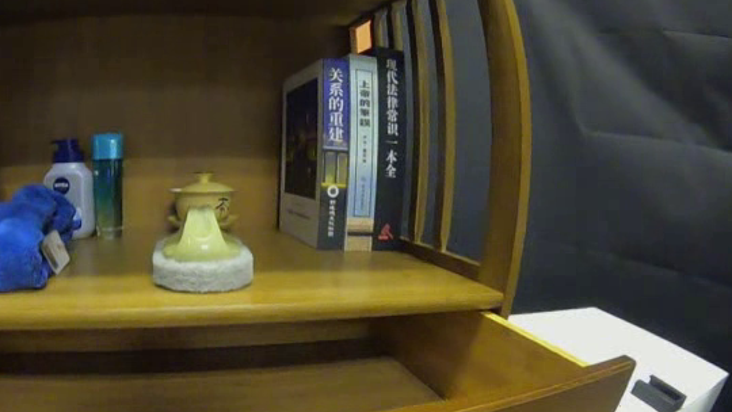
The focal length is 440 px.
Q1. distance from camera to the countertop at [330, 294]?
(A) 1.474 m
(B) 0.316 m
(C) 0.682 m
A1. B

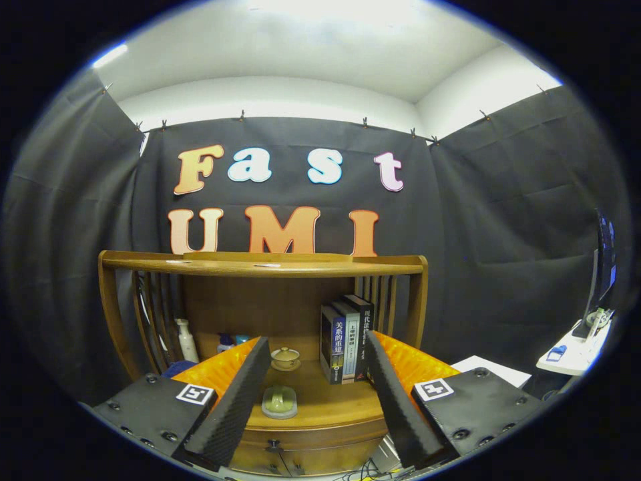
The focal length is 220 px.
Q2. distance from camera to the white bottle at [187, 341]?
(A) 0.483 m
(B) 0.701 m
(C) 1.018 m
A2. A

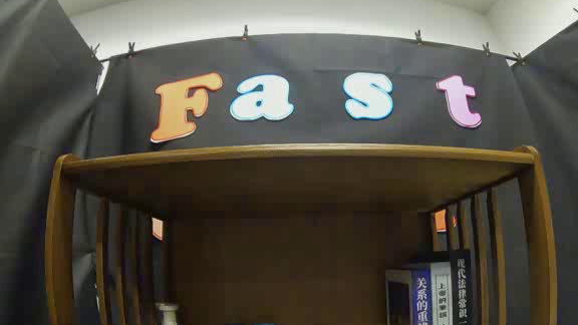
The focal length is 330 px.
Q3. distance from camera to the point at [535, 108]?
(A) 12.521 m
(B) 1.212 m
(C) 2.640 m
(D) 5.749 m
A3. B

